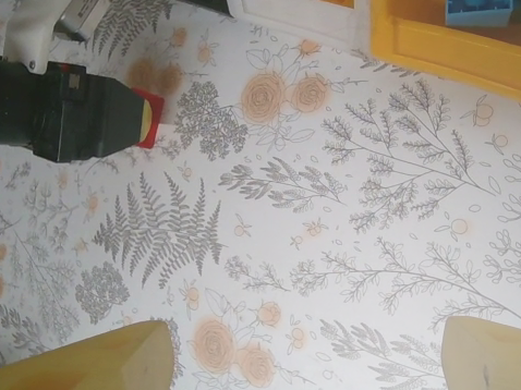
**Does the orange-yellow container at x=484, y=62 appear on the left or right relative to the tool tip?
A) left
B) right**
B) right

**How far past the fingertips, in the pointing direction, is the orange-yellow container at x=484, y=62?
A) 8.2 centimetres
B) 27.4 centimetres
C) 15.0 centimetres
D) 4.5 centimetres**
C) 15.0 centimetres

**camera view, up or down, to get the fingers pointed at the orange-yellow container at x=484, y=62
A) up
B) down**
A) up

